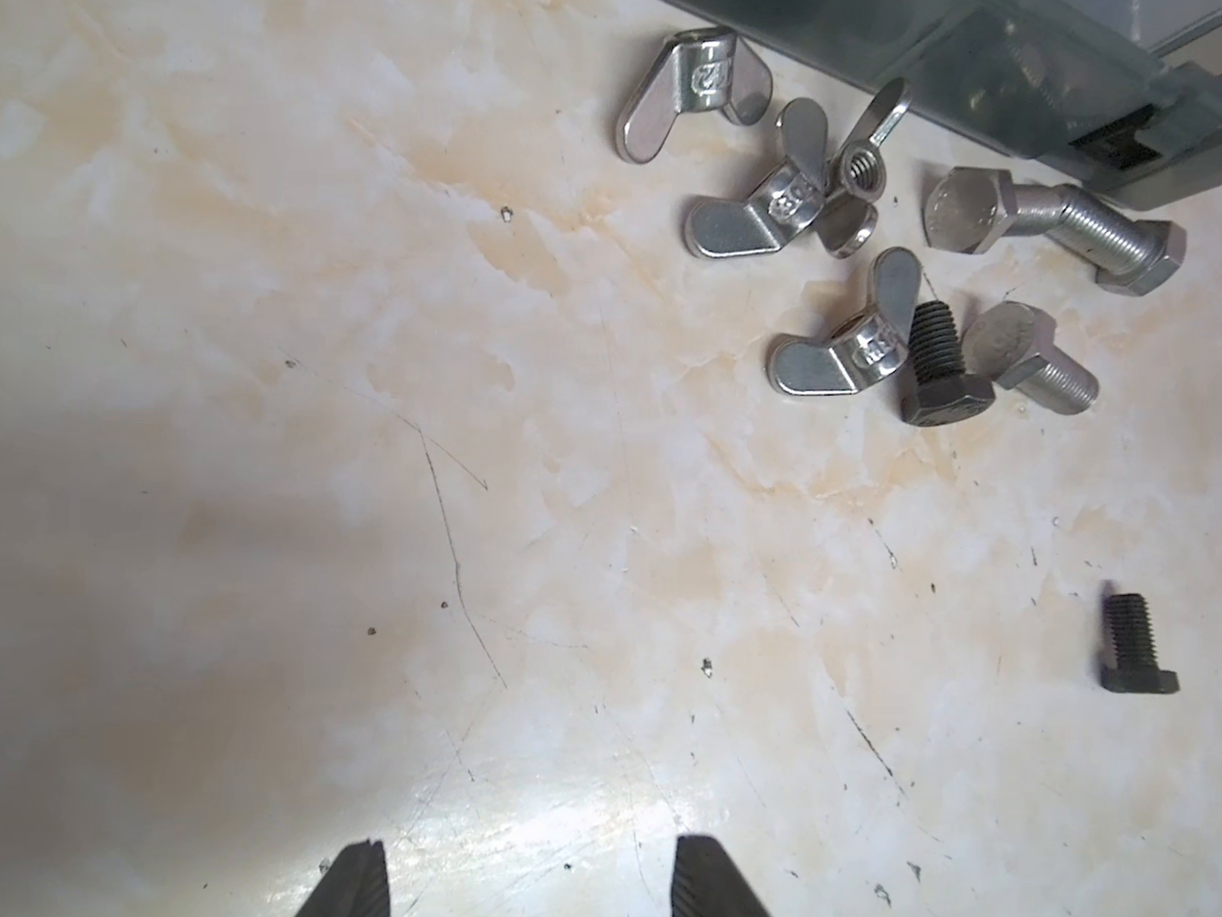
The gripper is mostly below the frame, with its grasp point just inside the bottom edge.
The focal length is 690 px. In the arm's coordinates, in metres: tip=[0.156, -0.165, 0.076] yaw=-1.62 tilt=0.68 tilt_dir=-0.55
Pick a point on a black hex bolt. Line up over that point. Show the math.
Black hex bolt: at (1136, 673)
Where the gripper would land: (411, 771)
Offset right in the image ≈ 0.254 m
Offset up in the image ≈ 0.010 m
Image right, in the arm's axes = (cos(yaw), sin(yaw)) = (cos(-1.62), sin(-1.62)) = (-0.049, -0.999)
Image up, in the arm's axes = (-sin(yaw), cos(yaw)) = (0.999, -0.049)
Move = offset right × image right + offset up × image up = 0.254 × (-0.049, -0.999) + 0.010 × (0.999, -0.049) = (-0.002, -0.254) m
New position = tip + move = (0.156, -0.165) + (-0.002, -0.254) = (0.154, -0.419) m
Length of the move = √((-0.002)² + (-0.254)²) = 0.254 m
Lined up before moving (within 0.02 m)? 0.254 ≥ 0.02, so no
